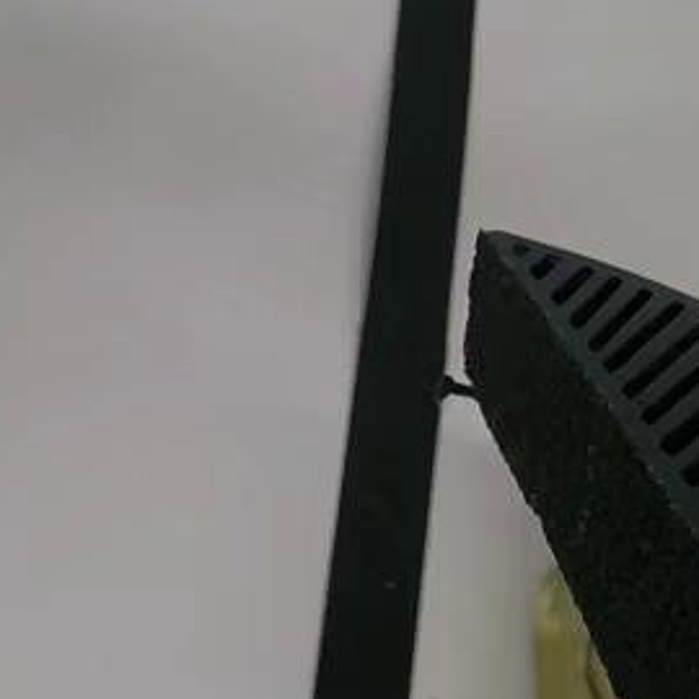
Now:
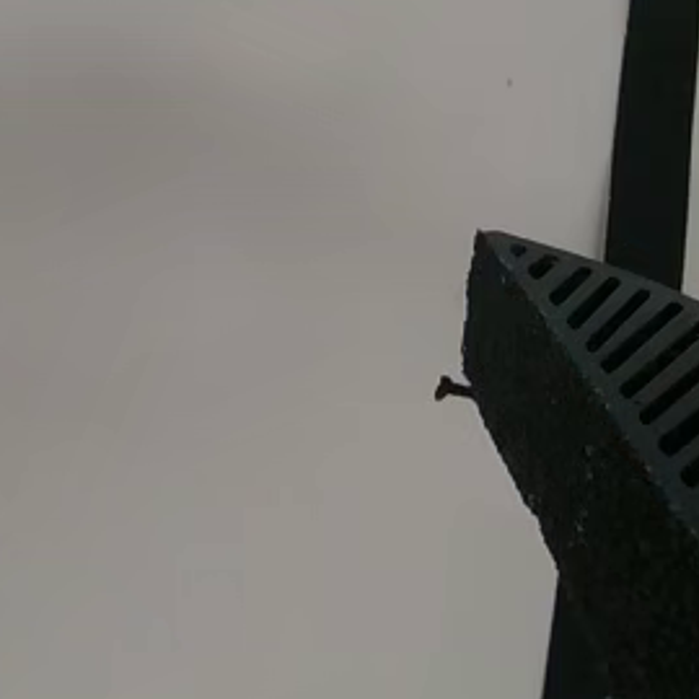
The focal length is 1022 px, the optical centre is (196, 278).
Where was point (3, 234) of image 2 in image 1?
out of view
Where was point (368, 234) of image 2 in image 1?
[147, 142]
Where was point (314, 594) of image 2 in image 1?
[98, 512]
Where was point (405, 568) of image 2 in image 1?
[189, 478]
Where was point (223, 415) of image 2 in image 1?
[2, 339]
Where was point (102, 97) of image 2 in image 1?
out of view
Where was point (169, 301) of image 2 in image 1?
out of view
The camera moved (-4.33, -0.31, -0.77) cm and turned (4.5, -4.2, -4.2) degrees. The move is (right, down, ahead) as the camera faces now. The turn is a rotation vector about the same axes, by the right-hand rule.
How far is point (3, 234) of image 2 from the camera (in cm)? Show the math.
Match in image 1: out of view, so can't triangulate
Depth ~ 31.9 cm
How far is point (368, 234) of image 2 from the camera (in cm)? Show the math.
Match in image 1: (147, 142)
Lens distortion: small
Without the rotation = (147, 142) rotated by (-4.5, 4.2, 4.2) degrees = (229, 223)
Disparity in x = 229 - 368 = -139 px
Pixels from centre = 229 - 196 = 33 px
Depth = (focal length * move right - pixels from centre * move ahead) / disparity = (1022 * (-4.33) - 33 * (-0.77)) / (-139) = (-4425.26 - (-25.41)) / (-139) = -4399.85 / (-139) = 31.7 cm
